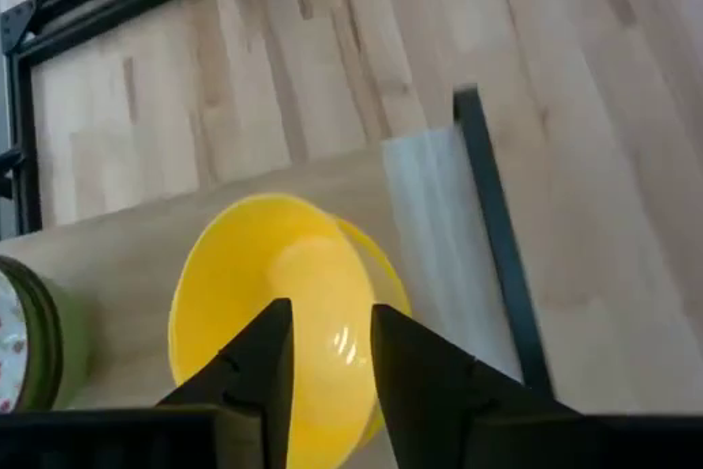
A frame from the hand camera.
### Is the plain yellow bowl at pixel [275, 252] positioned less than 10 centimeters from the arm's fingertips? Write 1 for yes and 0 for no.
0

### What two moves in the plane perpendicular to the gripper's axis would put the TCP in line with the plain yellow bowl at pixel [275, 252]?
left by 2.2 centimeters, then down by 3.1 centimeters

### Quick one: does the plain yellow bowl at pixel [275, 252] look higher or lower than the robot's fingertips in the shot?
higher

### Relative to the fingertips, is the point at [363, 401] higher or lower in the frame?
lower

